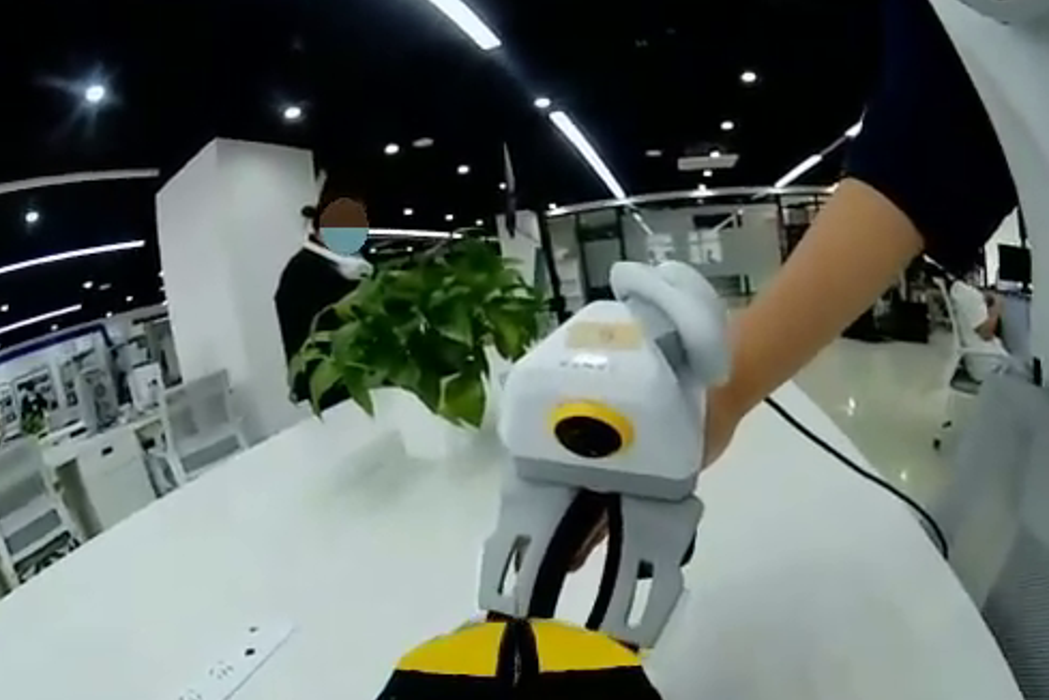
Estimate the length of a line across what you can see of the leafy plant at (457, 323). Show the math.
Physical size: about 30.6 cm
Endpoints: (357, 401), (520, 276)
Apparent size = sqrt((520 - 357)^2 + (401 - 276)^2) = 205 px
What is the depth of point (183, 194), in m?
2.459
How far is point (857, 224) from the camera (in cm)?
19.0
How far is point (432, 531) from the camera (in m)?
0.484
